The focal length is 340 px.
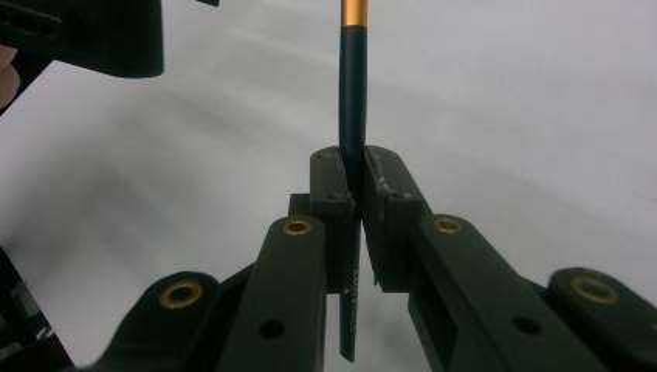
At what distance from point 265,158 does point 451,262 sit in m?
0.149

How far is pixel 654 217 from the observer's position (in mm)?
120

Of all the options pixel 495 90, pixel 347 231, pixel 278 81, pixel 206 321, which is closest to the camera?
pixel 206 321

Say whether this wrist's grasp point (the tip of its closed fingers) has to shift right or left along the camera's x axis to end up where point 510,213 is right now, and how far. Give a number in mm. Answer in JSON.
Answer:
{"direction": "right", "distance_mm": 66}

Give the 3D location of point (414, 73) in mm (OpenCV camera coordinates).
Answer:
(47, -61, 183)

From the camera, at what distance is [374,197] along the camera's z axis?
83mm

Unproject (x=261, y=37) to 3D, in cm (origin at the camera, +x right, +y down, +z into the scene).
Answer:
(-4.9, -10.8, 24.6)

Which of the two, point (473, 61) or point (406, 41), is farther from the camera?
point (406, 41)

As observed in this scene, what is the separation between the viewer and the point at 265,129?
20.5 cm

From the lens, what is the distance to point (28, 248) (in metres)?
0.240

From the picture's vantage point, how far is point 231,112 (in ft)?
0.733

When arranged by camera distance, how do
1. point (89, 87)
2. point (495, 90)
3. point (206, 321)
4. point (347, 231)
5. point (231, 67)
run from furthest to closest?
point (89, 87) > point (231, 67) > point (495, 90) > point (347, 231) > point (206, 321)

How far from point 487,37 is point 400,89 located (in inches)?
2.05

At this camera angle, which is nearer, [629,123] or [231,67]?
[629,123]

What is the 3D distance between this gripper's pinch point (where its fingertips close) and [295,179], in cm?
7.5

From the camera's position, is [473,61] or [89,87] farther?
[89,87]

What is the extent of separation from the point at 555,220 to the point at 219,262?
0.156m

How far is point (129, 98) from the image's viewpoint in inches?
10.91

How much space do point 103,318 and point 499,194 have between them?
0.712 feet

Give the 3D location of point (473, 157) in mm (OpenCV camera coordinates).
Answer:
(66, -13, 153)

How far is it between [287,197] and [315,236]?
0.110 metres

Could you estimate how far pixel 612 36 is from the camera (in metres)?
0.154

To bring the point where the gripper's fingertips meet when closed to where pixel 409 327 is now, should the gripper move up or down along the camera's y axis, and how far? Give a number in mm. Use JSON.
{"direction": "down", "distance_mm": 50}

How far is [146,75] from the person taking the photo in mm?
95

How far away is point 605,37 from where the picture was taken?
0.155m

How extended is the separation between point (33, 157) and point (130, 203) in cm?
15.3

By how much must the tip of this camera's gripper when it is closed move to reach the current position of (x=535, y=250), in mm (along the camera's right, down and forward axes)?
(71, 18, 16)
